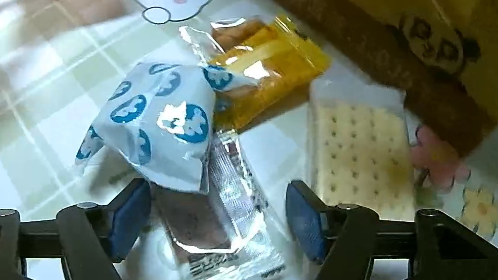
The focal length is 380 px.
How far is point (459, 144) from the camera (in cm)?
19.3
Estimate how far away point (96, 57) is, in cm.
23.4
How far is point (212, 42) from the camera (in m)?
0.238
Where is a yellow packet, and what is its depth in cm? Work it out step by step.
Pixel: (277, 56)
Edge pixels: (239, 44), (278, 101)
Apparent size = √((278 - 239)² + (101 - 44)²) = 69 px
Actual size ≈ 3.9 cm
Depth = focal length × actual size / apparent size = 380 × 3.9 / 69 = 21.5 cm
